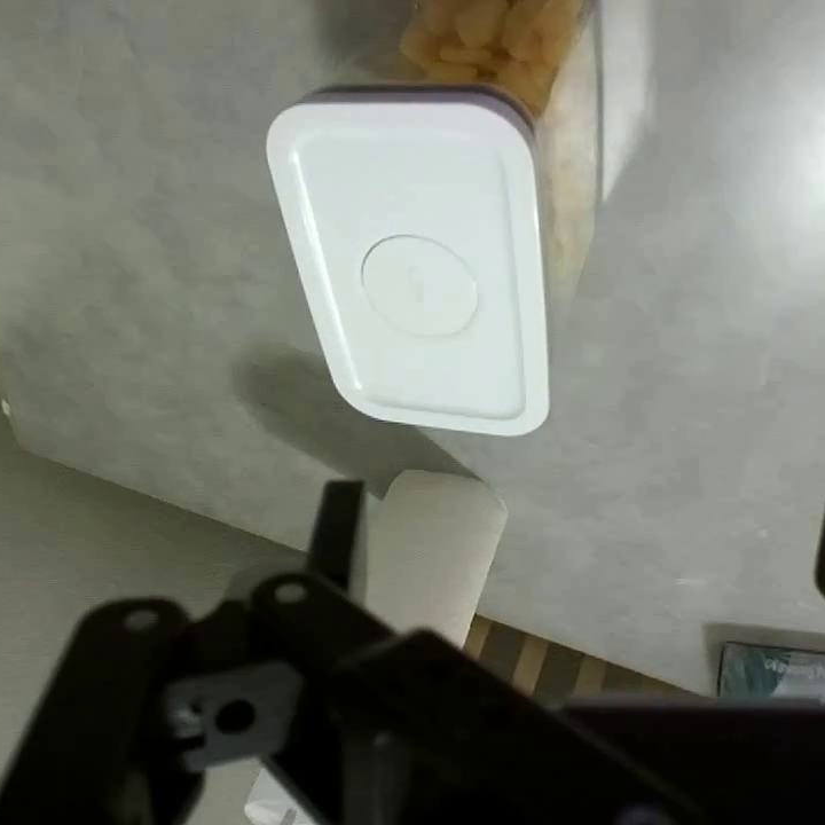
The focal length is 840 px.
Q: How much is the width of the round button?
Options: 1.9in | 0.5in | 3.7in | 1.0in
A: 1.9in
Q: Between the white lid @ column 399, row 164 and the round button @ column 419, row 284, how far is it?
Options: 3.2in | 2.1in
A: 2.1in
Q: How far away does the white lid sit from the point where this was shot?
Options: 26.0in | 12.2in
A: 12.2in
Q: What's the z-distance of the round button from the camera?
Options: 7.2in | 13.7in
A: 13.7in
